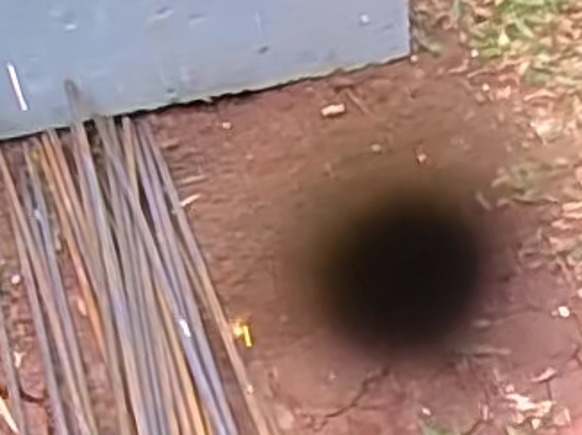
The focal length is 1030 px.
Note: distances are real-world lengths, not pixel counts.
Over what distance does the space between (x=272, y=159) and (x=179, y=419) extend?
34.6 centimetres

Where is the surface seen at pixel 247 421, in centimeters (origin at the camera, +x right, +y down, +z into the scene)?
(-3.0, 14.0, 70.2)

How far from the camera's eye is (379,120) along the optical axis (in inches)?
38.24

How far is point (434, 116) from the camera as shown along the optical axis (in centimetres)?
96.7

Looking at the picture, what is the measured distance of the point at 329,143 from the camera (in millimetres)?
955

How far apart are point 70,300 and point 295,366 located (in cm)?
19.8

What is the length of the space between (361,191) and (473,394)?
245 millimetres

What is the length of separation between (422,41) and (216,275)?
384 millimetres

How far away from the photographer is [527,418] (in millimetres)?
689

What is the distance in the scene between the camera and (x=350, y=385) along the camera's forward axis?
723mm

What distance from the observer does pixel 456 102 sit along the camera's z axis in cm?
98.1

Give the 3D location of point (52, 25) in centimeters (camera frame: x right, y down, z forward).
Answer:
(-22.2, -17.8, 96.5)

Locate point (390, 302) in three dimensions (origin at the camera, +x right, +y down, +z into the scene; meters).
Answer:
(0.076, 0.065, 0.790)

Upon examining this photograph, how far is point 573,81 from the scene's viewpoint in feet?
3.32

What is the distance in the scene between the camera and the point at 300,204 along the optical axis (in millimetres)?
892

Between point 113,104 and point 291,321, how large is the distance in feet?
1.15

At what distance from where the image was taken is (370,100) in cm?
99.9

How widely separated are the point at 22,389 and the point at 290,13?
463 millimetres
